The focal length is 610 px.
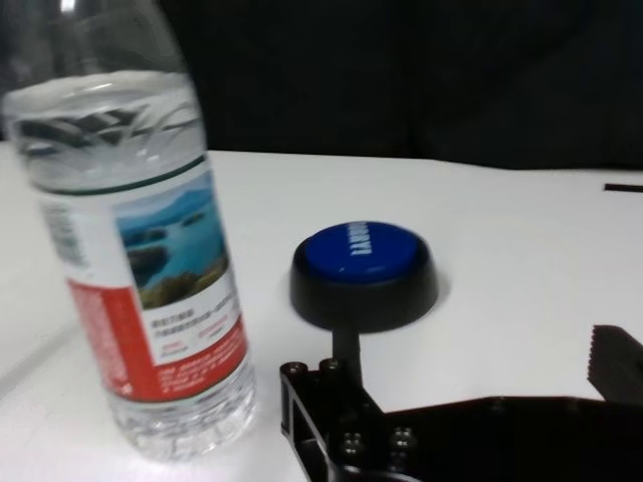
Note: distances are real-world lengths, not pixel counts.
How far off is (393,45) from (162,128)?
39.8 centimetres

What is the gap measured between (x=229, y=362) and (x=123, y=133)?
0.100 m

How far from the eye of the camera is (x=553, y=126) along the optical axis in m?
0.510

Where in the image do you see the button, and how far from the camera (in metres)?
(362, 272), 0.319 metres

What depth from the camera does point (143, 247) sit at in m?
0.199

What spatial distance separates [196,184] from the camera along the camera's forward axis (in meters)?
0.208

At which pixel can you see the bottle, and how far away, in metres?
(152,261), 0.202 metres

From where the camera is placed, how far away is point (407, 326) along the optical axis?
0.326m

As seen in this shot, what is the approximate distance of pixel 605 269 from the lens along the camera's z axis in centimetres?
36.1

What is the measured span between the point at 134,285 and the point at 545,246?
0.910ft

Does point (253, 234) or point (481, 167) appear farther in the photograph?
point (481, 167)

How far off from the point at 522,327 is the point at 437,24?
12.14 inches

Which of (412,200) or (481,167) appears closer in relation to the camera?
(412,200)

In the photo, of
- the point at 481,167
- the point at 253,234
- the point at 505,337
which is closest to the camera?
the point at 505,337

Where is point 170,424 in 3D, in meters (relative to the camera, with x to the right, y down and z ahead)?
(-0.062, 0.068, 0.238)

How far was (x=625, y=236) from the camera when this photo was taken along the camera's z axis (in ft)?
1.295

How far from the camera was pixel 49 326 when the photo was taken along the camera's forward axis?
358mm

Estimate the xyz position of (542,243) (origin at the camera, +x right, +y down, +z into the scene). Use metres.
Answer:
(0.137, -0.004, 0.396)

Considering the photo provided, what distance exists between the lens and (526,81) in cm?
50.3
